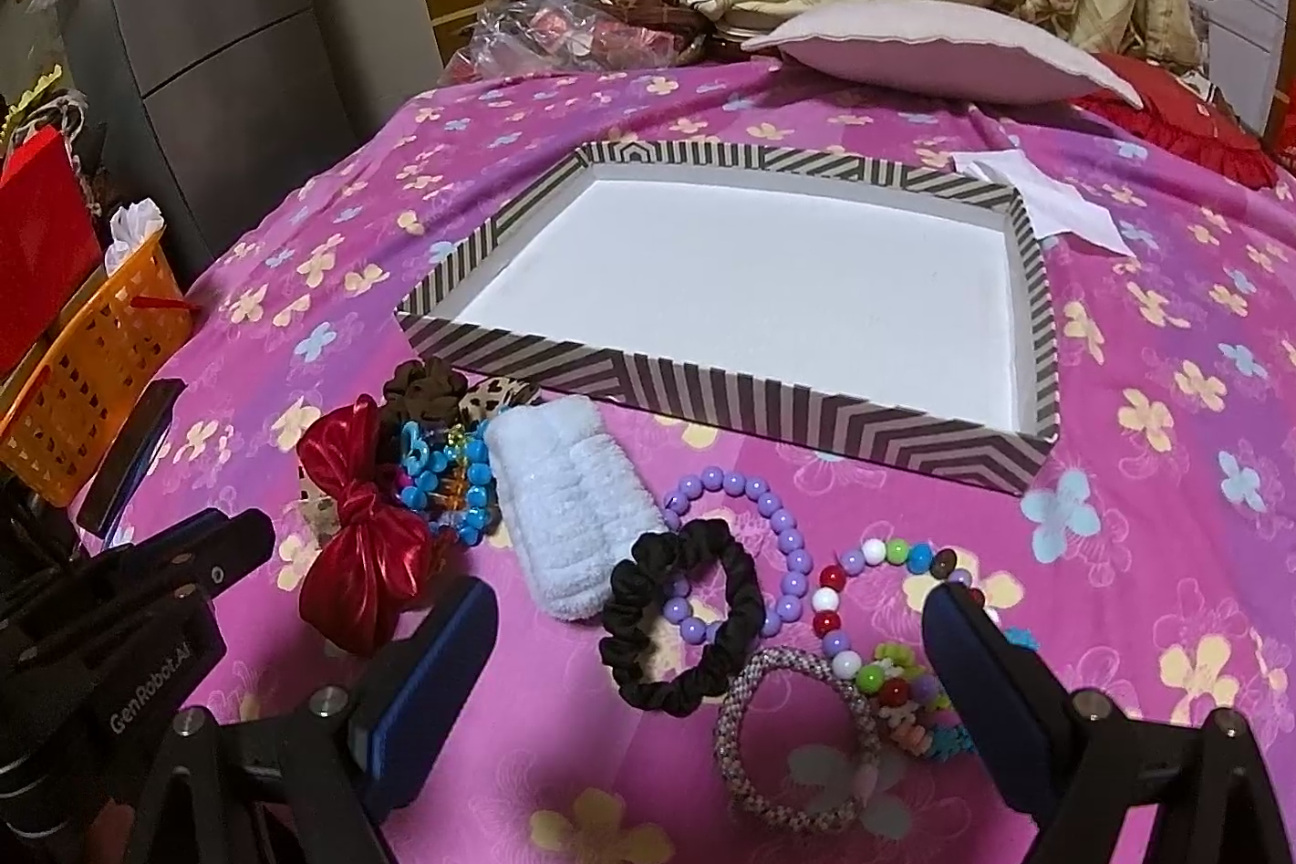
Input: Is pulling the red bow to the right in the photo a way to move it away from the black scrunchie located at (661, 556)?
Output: no
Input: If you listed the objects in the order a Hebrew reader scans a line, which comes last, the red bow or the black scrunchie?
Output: the red bow
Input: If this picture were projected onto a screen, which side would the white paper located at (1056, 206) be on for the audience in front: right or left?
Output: right
